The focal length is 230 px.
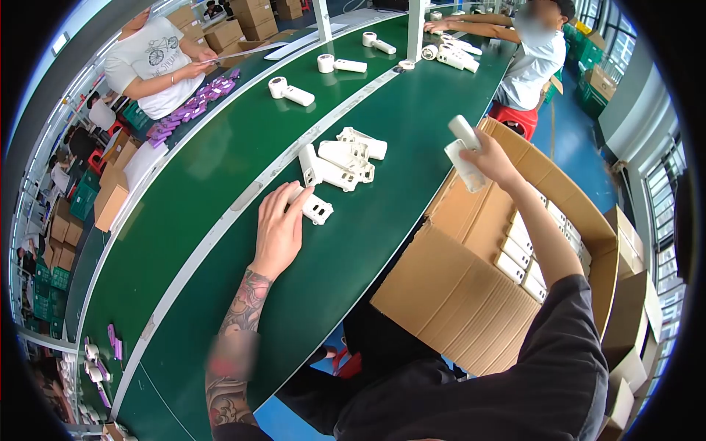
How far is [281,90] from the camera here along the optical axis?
22.47 inches

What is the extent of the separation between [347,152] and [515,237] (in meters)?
0.494

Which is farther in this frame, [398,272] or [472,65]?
[472,65]

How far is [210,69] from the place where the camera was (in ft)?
7.716

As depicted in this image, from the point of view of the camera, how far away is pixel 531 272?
1.454 ft

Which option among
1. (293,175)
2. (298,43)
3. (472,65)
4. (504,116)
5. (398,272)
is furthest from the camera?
(504,116)

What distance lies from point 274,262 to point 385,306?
229mm

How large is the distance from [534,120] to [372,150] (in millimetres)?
1249

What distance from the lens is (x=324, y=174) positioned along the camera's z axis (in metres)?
0.433

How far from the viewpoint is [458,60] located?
0.590 metres

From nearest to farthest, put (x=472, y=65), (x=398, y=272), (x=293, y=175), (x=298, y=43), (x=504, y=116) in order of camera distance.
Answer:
(x=398, y=272)
(x=293, y=175)
(x=472, y=65)
(x=298, y=43)
(x=504, y=116)

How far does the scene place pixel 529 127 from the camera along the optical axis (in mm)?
917

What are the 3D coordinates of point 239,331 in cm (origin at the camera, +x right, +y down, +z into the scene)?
(-16.7, 16.4, 29.4)

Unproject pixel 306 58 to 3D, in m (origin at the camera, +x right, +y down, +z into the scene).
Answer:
(-0.188, -0.783, 0.836)

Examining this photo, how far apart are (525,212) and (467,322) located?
0.236m

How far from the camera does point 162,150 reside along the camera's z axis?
590mm

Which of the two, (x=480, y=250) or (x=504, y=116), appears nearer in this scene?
(x=480, y=250)

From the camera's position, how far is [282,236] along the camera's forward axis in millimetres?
356

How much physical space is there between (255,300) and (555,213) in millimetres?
849

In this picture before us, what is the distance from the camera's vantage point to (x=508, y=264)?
47.0 cm

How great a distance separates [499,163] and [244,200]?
514 mm

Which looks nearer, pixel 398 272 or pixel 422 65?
pixel 398 272

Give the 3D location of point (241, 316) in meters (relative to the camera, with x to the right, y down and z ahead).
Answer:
(-0.165, 0.143, 0.306)
